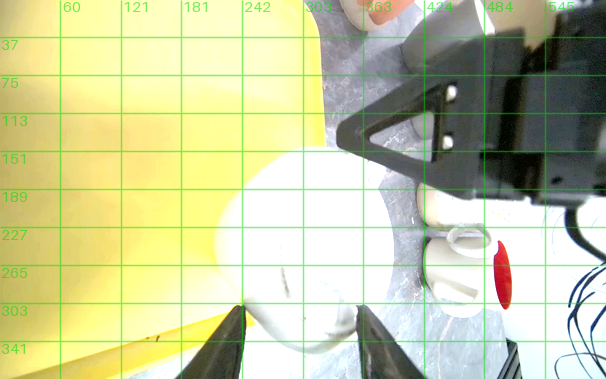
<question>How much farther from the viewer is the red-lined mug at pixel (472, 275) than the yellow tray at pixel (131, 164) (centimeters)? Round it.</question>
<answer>13</answer>
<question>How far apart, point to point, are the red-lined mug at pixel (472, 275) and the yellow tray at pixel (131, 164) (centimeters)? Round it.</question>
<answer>35</answer>
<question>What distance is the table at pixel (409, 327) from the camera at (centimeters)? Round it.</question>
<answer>28</answer>
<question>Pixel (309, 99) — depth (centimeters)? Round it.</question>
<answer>22</answer>
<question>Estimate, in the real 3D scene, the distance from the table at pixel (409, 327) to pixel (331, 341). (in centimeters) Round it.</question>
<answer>25</answer>
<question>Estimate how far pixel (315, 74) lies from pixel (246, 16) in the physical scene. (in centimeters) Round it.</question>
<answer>8</answer>
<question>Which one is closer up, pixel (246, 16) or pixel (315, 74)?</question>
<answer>pixel (246, 16)</answer>
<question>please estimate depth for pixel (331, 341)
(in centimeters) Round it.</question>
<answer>9</answer>
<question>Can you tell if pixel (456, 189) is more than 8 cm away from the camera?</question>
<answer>Yep.</answer>
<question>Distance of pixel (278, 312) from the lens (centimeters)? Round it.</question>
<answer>8</answer>
